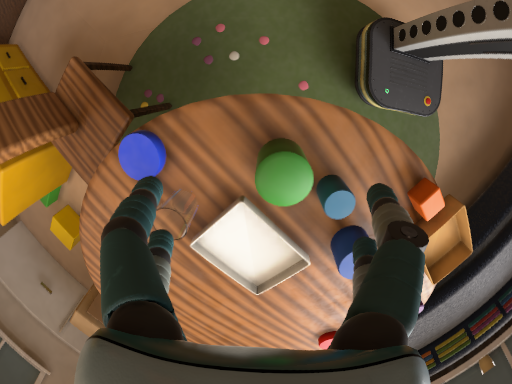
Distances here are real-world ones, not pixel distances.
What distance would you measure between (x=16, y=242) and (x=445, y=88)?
4.23 meters

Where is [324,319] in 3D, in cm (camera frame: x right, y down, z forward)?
(22.2, 41.3, 61.8)

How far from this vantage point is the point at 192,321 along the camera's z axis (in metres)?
0.66

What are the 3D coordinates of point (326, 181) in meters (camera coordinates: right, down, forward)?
(0.129, -0.019, 0.394)

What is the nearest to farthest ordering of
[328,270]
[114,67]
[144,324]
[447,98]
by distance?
[144,324] < [328,270] < [114,67] < [447,98]

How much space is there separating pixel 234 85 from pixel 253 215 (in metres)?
0.84

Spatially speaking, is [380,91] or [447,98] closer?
[380,91]

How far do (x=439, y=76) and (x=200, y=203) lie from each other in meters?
1.18

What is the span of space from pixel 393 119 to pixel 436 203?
0.92 m

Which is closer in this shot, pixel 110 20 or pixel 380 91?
pixel 380 91

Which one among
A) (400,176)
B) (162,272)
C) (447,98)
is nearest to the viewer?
(162,272)

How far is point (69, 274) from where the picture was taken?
190.8cm

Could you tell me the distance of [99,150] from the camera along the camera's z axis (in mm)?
743

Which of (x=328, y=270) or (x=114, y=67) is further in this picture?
(x=114, y=67)

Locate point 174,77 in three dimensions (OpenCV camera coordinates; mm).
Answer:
(-438, -615, 1035)

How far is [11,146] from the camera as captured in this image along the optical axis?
14.62 inches

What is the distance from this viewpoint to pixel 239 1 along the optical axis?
845mm

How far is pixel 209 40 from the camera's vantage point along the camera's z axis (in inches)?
37.26

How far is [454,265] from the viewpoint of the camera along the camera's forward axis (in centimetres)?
43.9

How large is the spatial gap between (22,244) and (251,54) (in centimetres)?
308.4

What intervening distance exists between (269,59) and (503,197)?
1.86 m

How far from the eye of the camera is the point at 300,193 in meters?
0.32

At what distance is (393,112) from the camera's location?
40.96 inches
